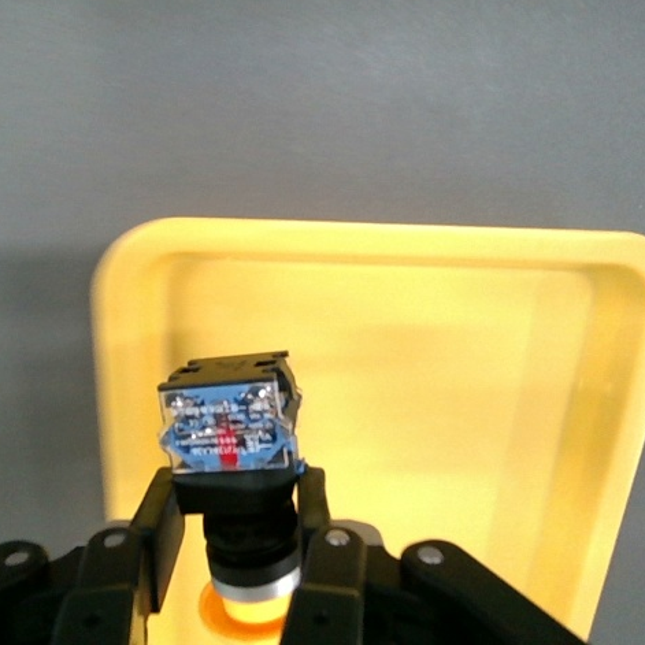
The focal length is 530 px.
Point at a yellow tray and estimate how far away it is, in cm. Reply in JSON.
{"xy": [479, 364], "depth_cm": 28.0}
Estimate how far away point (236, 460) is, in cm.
14.1
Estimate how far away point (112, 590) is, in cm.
9.4
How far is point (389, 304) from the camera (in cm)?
26.7
